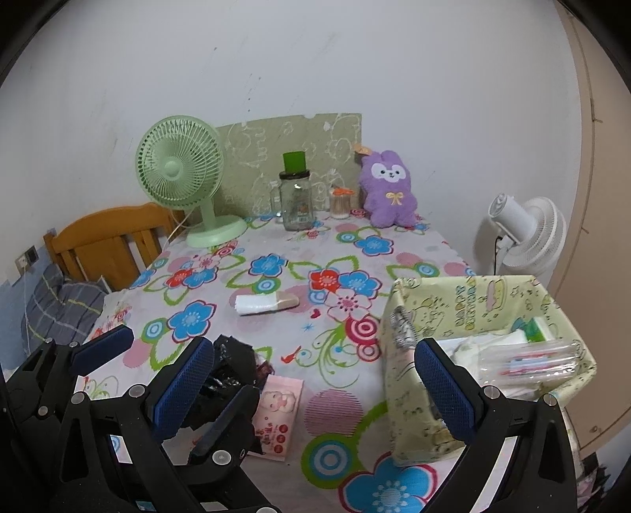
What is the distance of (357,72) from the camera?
0.487m

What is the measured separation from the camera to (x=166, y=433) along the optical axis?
60 millimetres

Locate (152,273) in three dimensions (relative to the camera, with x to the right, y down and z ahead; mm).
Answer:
(-376, 6, 476)

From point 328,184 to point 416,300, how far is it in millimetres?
523

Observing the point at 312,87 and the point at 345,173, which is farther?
the point at 345,173

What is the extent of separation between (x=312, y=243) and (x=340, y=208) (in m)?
0.162

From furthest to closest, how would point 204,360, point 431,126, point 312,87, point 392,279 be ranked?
point 431,126, point 312,87, point 392,279, point 204,360

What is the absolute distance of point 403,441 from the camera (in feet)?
0.435

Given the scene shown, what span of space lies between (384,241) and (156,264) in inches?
21.19

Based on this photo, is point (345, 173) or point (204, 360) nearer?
point (204, 360)

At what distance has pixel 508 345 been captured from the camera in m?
0.172

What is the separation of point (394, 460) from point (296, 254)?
0.403 metres

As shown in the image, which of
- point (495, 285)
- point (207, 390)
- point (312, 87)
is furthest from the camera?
point (312, 87)

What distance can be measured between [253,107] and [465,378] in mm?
712

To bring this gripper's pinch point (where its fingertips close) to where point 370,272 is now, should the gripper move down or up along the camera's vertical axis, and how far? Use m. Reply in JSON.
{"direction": "up", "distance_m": 0.033}

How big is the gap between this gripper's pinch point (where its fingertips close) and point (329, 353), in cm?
16.5

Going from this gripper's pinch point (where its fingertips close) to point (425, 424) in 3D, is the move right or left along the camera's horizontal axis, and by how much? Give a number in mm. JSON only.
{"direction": "right", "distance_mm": 65}

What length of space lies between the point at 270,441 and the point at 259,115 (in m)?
0.701

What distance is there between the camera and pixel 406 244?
49.4 centimetres

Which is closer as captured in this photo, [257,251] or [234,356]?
[234,356]

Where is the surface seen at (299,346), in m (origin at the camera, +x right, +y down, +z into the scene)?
(-0.018, 0.095, 0.293)

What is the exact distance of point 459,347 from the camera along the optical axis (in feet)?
0.776

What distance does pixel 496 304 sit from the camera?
0.732ft

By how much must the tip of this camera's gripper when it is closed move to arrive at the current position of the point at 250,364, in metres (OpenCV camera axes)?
(-0.062, 0.053, 0.086)

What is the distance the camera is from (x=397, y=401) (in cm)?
16.1

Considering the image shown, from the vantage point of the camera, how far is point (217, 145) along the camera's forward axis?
1.381 ft

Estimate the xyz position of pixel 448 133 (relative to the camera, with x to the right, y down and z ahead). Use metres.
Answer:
(0.407, -0.415, 0.565)
